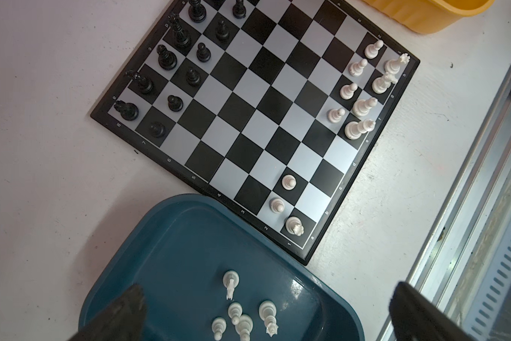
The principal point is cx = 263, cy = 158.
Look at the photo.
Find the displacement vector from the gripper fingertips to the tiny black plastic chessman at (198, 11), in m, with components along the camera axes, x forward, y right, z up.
(0.186, -0.075, 0.202)
